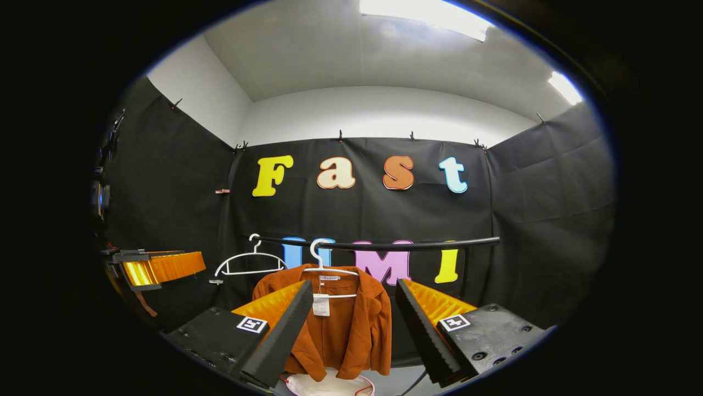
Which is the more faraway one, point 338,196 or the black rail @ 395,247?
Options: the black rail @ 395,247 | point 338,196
point 338,196
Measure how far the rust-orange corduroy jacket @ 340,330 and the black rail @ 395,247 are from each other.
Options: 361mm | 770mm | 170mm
361mm
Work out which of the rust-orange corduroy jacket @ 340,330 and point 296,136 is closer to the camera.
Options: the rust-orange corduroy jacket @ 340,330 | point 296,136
the rust-orange corduroy jacket @ 340,330
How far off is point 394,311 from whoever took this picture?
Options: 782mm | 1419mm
782mm
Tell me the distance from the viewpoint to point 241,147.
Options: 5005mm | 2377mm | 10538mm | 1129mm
1129mm
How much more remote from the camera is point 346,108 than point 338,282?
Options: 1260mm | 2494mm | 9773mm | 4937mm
1260mm
